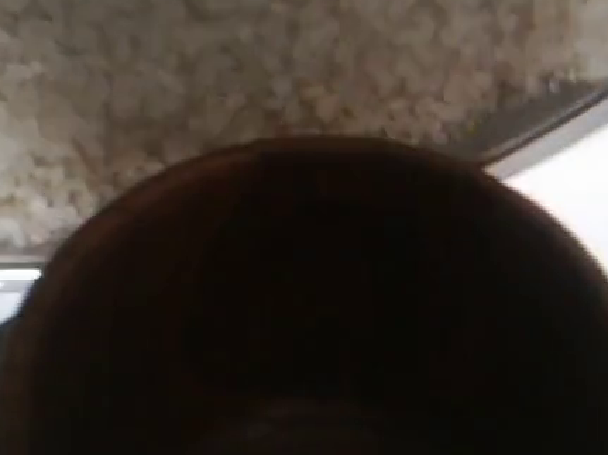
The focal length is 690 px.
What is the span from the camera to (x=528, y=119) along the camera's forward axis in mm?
125

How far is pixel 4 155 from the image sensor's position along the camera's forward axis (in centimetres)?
11.0

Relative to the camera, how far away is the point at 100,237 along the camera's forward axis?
9.0 centimetres

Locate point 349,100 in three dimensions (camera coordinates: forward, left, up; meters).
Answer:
(0.114, -0.008, 0.021)

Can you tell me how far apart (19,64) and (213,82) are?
0.027m

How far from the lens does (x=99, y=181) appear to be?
11.9 cm

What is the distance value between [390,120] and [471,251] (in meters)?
0.030

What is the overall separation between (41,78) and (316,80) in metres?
0.041

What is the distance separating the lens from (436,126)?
4.86 inches

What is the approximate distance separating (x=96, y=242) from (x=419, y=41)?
56 millimetres

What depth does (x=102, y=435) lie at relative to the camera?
96 millimetres

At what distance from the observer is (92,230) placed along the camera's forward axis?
0.298 feet

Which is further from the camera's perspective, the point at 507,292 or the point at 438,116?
the point at 438,116

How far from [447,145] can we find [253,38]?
0.046m

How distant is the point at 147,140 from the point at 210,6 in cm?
2.8

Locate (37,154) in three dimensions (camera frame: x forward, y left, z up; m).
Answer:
(0.112, 0.043, 0.012)

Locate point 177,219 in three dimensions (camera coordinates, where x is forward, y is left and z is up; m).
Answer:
(0.097, 0.018, 0.001)

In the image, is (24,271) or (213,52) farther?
(24,271)

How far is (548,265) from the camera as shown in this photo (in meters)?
0.094

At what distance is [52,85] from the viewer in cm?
10.1
